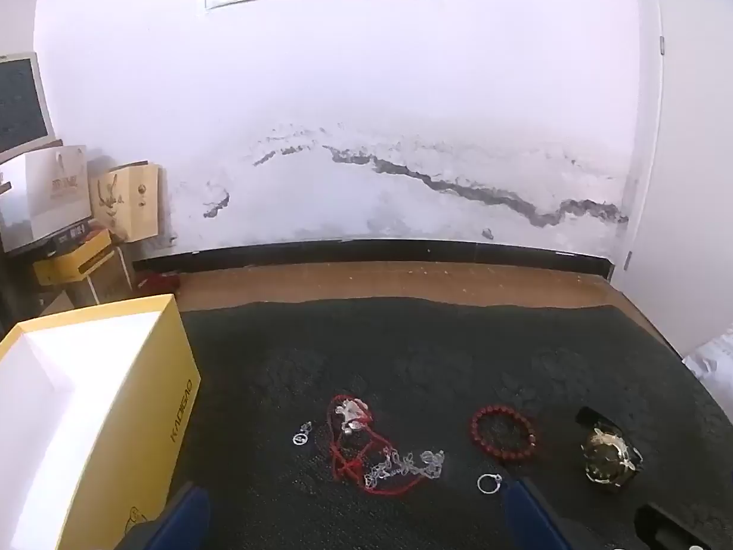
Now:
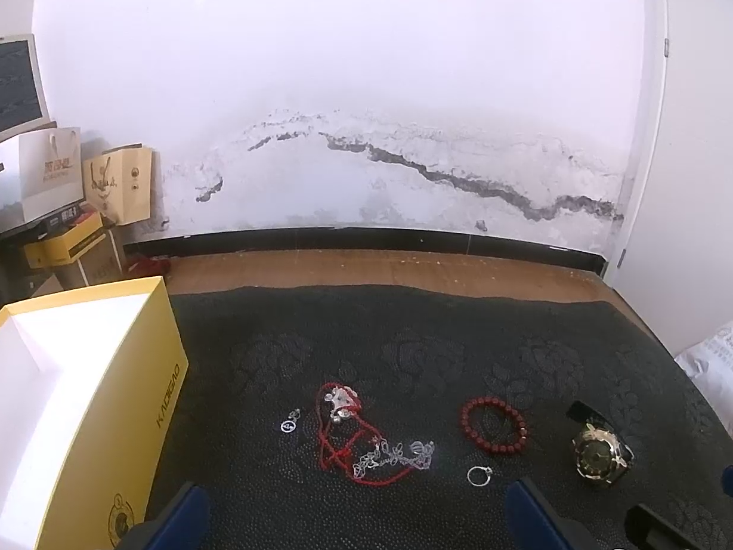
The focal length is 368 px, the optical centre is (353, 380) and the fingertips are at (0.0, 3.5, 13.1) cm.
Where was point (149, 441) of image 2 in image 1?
[163, 455]
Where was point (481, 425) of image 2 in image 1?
[490, 433]
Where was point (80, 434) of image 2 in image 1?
[96, 451]
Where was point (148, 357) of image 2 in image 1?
[161, 373]
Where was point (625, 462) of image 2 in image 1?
[633, 465]
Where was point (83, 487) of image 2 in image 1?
[99, 501]
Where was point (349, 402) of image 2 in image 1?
[360, 414]
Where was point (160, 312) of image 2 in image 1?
[171, 328]
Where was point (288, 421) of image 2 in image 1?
[300, 434]
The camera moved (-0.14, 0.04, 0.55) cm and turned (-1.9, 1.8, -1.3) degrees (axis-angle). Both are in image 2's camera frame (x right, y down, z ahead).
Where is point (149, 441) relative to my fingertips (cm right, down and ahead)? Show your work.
Match in image 1: (163, 455)
Lens distortion: too large to triangulate
Estimated depth ≈ 26.5 cm
Right of the camera ≈ -16.7 cm
Down from the camera ≈ 5.0 cm
Offset = (right, down, depth) - fingertips = (-16.7, 5.0, 26.5) - (0.0, 3.5, 13.1) = (-16.7, 1.5, 13.4) cm
Between the fingers? no
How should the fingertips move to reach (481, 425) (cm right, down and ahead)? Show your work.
Match in image 1: (490, 433)
Lens distortion: small
Corrected for the turn = (490, 433) rotated by (1.9, -1.8, 1.3) degrees = (475, 423)
Parallax in x = 475 - 481 = -6 px, too small to triangulate
Estimated depth ≈ 32.2 cm
Right of the camera ≈ 11.8 cm
Down from the camera ≈ 4.2 cm
Offset = (right, down, depth) - fingertips = (11.8, 4.2, 32.2) - (0.0, 3.5, 13.1) = (11.8, 0.7, 19.1) cm
Between the fingers? no
